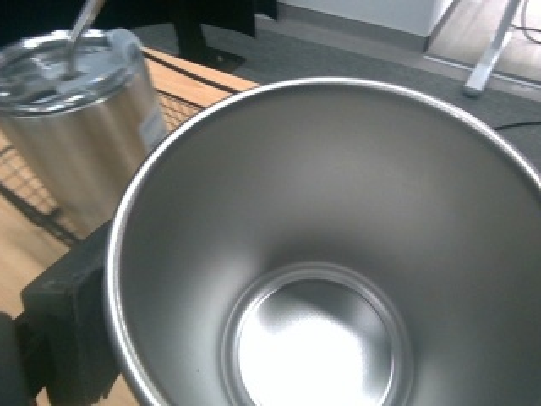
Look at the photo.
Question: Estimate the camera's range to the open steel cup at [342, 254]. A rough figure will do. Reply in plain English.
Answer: The open steel cup at [342, 254] sits about 0.11m away.

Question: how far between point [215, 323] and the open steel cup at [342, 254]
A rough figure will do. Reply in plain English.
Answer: I'd say 0.04m.

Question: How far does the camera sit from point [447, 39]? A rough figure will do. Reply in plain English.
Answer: That's 1.59m.

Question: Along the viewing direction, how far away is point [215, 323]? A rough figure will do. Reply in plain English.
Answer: I'd estimate 0.10m.

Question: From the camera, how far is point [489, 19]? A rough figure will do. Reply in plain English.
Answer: It's 1.67m away.

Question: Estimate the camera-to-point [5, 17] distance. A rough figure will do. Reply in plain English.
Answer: Point [5, 17] sits about 0.81m away.

